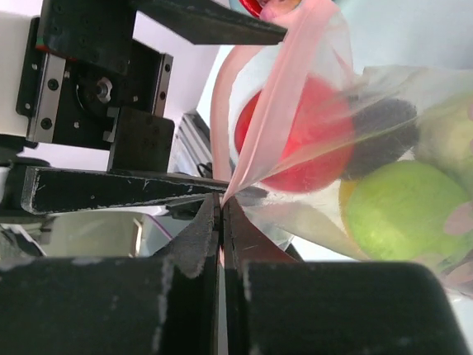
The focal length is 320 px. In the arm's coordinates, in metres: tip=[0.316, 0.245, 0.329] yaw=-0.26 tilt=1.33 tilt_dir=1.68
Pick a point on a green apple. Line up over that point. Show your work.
Green apple: pixel (415, 186)
Spot straight below the gripper: (394, 202)
Offset right in the image ≈ 0.009 m
Offset up in the image ≈ 0.012 m
Image right, in the arm's axes = (cos(yaw), sin(yaw)) = (cos(-0.26), sin(-0.26)) = (0.966, -0.257)
Image up, in the arm's axes = (-sin(yaw), cos(yaw)) = (0.257, 0.966)
Move = offset right · image right + offset up · image up = 0.009 · (0.966, -0.257) + 0.012 · (0.257, 0.966) = (0.012, 0.009) m
Goal = tip + move = (0.316, 0.245) + (0.012, 0.009) = (0.328, 0.254) m
Length of the move = √(0.012² + 0.009²) = 0.015 m
Already lined up (within 0.02 m)? 0.015 < 0.02, so yes
